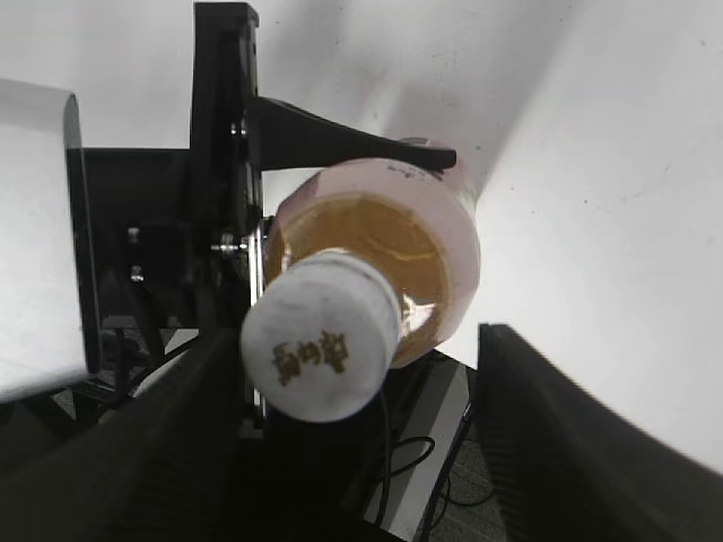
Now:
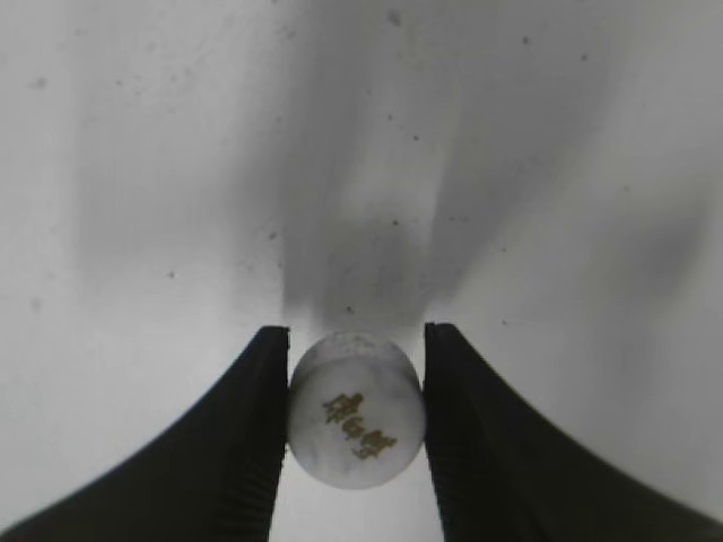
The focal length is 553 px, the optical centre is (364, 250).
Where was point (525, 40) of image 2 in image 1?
out of view
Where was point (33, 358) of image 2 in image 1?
[674, 286]
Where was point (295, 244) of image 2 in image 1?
out of view
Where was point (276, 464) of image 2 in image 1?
on the gripper
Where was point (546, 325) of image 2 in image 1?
out of view
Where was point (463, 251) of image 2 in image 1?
out of view
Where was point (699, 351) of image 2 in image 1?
out of view
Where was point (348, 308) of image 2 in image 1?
out of view
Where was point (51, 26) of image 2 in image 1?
out of view
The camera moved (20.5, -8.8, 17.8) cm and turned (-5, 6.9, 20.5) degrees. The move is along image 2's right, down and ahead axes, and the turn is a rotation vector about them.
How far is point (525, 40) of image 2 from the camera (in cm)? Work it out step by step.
Same point in image 1: out of view, so can't triangulate
Estimated depth ≈ 11.2 cm
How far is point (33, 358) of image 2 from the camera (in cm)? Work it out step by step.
Same point in image 1: (674, 286)
Lens distortion: small
Without the rotation = (674, 286) rotated by (5, -6.9, -20.5) degrees = (580, 144)
Disparity in x = 580 - 33 = 547 px
Pixels from centre = 580 - 364 = 216 px
Depth = (focal length × move right - pixels from centre × move ahead) / disparity = (553 × 20.5 - 216 × 17.8) / 547 = (11336.5 - 3844.8) / 547 = 7491.7 / 547 = 13.7 cm
